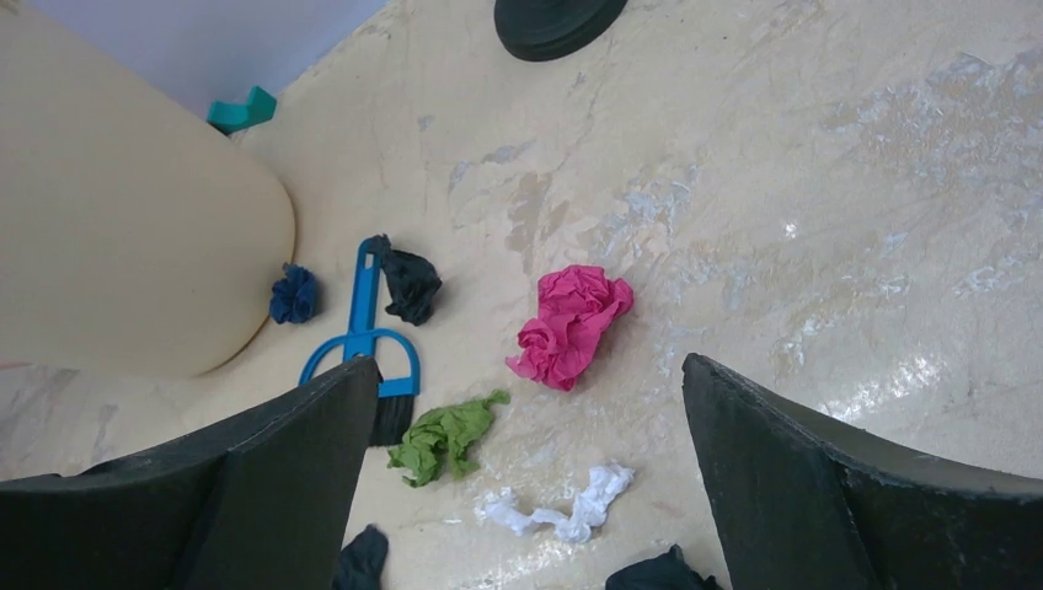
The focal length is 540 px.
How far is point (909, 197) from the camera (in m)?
0.250
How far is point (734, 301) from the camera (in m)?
0.272
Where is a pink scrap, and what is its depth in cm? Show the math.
Location: (570, 323)
Opposite edges: (524, 376), (603, 269)
Apparent span = √((603 − 524)² + (376 − 269)²) = 133 px
True span ≈ 7.1 cm
Depth = focal length × true span ÷ apparent span = 540 × 7.1 ÷ 133 = 28.8 cm
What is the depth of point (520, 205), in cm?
35.6
